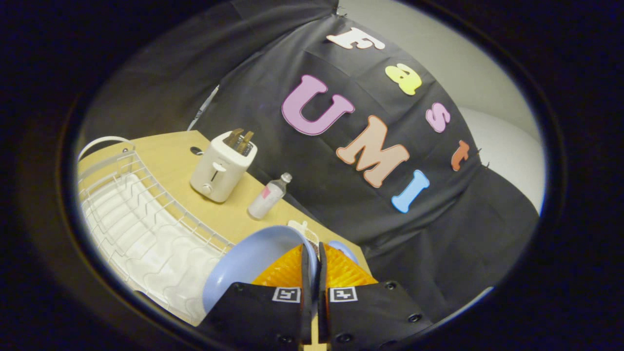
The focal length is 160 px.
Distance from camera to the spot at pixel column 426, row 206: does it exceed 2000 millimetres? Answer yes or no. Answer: No.
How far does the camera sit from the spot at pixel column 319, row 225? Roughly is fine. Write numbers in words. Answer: Seven hundred forty-seven millimetres.
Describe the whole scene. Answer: A fisheye view shows a black gripper with orange fingers over a light wooden table. On the table are a white toaster, a small bottle, a white dish rack and a light blue dish. Behind it, colourful letters spelling "Fast UMI" are fixed to a black cloth.
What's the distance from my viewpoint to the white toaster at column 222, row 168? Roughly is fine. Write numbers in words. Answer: Three hundred fifty-seven millimetres.
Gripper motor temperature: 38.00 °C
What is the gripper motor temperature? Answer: 38.00 °C
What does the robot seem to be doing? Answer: It seems to be handling a light blue dish near a dish rack.
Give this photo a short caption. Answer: Gripper at work on a tabletop
